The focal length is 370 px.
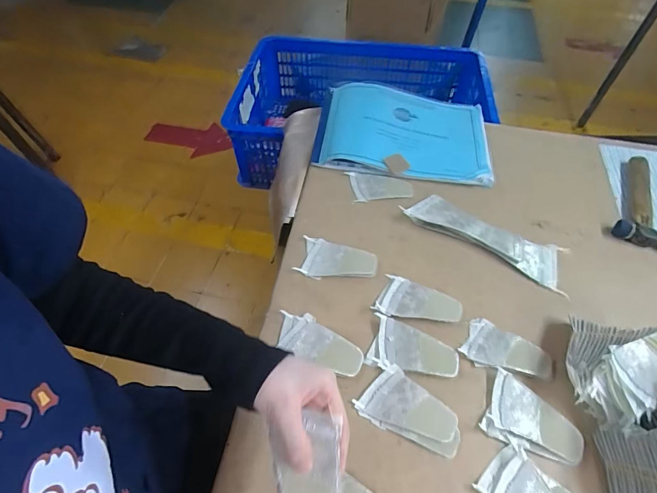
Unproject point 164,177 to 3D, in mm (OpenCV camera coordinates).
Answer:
(-621, -262, 1409)

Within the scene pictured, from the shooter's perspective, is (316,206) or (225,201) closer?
(316,206)

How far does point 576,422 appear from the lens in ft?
1.289

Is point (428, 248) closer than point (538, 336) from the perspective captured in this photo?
No

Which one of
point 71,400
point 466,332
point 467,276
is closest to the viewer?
point 71,400

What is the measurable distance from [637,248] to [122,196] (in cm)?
156.2

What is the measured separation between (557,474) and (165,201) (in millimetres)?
1378

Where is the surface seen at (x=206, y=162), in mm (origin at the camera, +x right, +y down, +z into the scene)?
(-487, -334, 1479)

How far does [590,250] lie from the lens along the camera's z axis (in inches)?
20.53

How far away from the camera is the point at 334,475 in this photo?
0.278 m

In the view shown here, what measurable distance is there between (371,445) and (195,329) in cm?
21.0

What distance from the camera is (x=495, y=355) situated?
423 mm

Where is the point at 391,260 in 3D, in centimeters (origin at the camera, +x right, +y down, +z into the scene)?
(8.6, 1.9, 50.7)

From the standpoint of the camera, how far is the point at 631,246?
52.7 cm

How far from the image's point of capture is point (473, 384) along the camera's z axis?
1.346ft

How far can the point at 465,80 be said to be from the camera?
0.950m

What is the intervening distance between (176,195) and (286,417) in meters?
1.254

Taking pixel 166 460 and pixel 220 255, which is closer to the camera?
pixel 166 460

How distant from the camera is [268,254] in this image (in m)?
1.274

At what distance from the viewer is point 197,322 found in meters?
0.329

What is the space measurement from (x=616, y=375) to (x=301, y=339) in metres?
0.320

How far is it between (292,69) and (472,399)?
0.897 metres

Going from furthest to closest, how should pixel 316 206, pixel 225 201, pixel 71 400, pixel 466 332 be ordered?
pixel 225 201 → pixel 316 206 → pixel 466 332 → pixel 71 400
